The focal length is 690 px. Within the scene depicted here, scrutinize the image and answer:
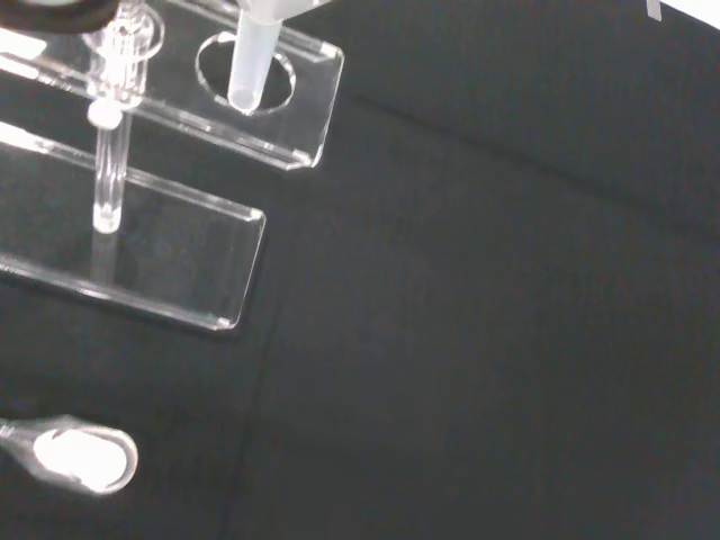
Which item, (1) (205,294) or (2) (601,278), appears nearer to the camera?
(1) (205,294)

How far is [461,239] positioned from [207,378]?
0.246 m

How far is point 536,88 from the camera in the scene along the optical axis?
0.700 m

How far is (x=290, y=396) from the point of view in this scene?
46.1cm

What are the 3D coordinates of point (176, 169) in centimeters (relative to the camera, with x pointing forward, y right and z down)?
(50.4, -13.7, -7.5)

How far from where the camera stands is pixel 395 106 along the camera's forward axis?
61.6 cm

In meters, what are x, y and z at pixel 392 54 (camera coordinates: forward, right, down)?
(0.643, 0.027, -0.202)

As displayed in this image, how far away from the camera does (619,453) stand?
0.541 meters

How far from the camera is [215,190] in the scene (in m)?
0.508

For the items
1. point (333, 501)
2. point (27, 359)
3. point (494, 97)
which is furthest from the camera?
point (494, 97)

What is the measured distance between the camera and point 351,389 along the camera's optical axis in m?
0.479

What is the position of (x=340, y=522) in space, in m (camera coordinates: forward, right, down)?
(0.437, -0.014, 0.159)

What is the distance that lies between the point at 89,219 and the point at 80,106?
0.306 ft

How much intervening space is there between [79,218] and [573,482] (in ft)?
1.304

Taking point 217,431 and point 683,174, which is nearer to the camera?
point 217,431

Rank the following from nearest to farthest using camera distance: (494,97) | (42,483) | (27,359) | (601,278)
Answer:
(42,483) → (27,359) → (601,278) → (494,97)

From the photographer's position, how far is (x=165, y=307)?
0.454 meters

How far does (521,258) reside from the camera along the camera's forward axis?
1.944 feet

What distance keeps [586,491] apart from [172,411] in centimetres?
30.7

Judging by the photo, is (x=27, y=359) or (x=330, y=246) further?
(x=330, y=246)

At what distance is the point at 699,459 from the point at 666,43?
0.506m

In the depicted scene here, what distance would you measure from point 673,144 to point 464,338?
380mm

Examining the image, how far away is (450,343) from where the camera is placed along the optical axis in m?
0.527
